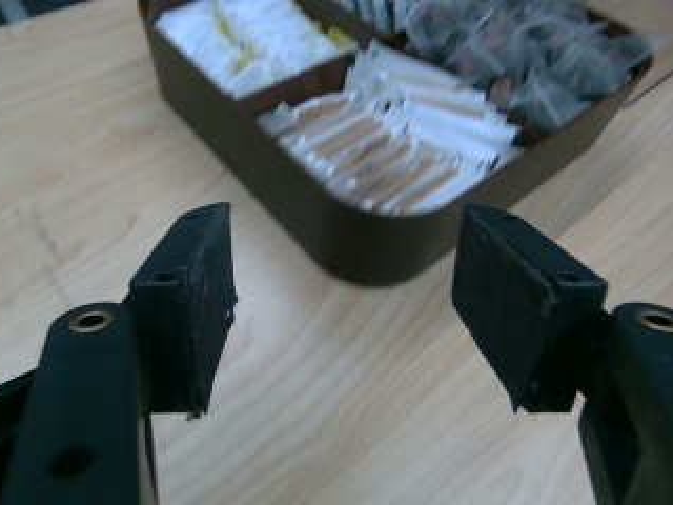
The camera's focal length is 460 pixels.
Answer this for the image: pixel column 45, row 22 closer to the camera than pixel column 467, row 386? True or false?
False.

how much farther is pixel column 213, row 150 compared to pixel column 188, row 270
About 21.2 centimeters further away.

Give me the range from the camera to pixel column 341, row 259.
Roughly 23.4 centimeters.

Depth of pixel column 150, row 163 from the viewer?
Maybe 28.5 centimeters.

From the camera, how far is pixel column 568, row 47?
Maybe 28.6 centimeters.

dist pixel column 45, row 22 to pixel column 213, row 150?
21.9 centimeters

